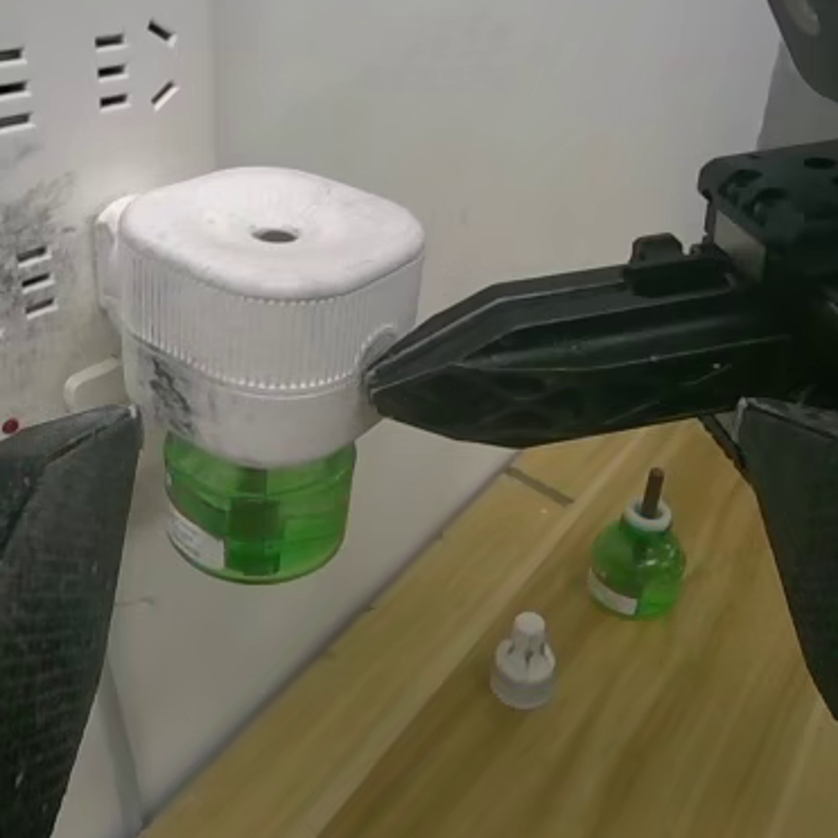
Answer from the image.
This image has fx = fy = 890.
Q: If a crop box centered on the white cap near x=522, y=662 were slid until it was centered on the heater, would it slide right or left?
A. left B. right
A: A
Q: Suppose the white cap near x=522, y=662 is moved to where the heater now sits. Which way does it go in the image, left or right?
A. left B. right
A: A
Q: Pulled directly away from the camera, would the heater lead the way ahead of the white cap near x=522, y=662?
A. no B. yes
A: A
Q: With scissors working up from the picture's bottom, which of the heater or the white cap near x=522, y=662 do they reach first?
A. the white cap B. the heater
A: A
Q: To make the white cap near x=522, y=662 as far from the camera as the heater, which way would the white cap near x=522, y=662 need to move, away from the camera or toward the camera?
A. toward the camera B. away from the camera
A: A
